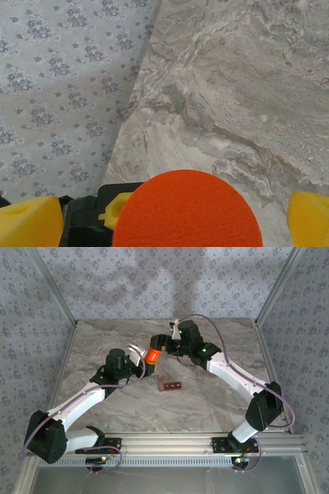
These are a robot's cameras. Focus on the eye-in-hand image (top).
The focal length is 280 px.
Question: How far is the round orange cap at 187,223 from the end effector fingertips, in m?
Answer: around 0.008 metres

